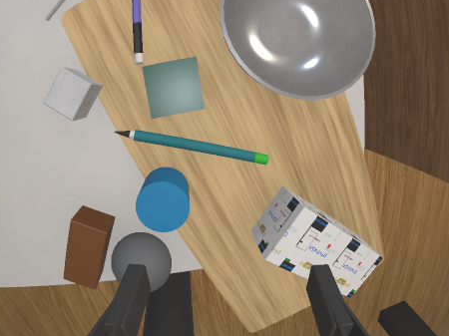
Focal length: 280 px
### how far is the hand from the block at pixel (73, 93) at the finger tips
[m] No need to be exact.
0.18

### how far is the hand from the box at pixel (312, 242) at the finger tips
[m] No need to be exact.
0.13

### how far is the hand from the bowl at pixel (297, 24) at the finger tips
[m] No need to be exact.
0.22

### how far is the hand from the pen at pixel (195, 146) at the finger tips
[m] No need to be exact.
0.14

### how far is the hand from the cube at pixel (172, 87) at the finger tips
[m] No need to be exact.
0.14

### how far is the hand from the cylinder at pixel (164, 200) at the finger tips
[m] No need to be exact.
0.10

